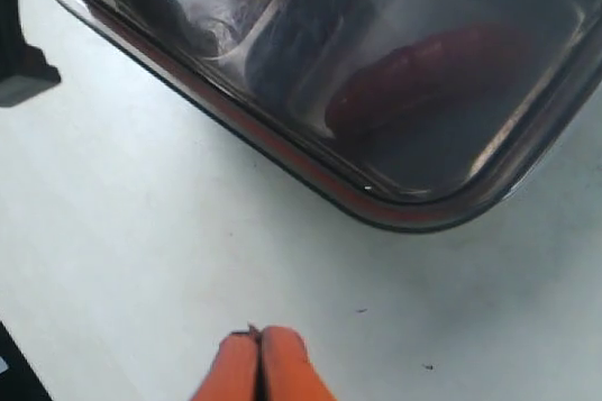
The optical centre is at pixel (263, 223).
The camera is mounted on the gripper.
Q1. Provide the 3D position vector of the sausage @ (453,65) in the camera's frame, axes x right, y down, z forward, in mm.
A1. (88, -72, 257)

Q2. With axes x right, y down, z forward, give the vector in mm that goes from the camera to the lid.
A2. (76, -63, 262)

